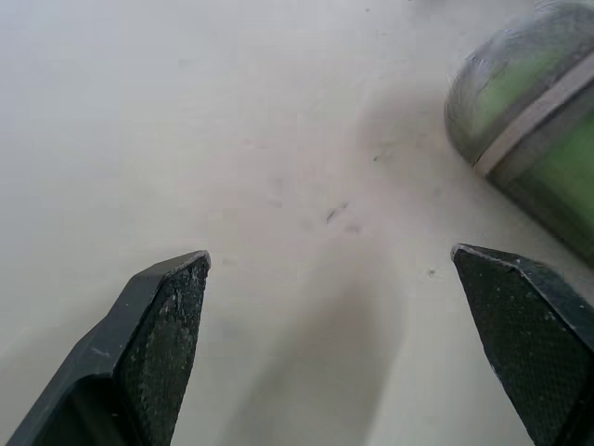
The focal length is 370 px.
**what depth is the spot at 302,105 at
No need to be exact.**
17 cm

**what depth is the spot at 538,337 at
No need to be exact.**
7 cm

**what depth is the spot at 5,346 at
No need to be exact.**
10 cm

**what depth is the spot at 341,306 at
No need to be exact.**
12 cm

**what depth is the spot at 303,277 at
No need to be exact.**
12 cm

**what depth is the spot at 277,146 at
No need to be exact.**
16 cm

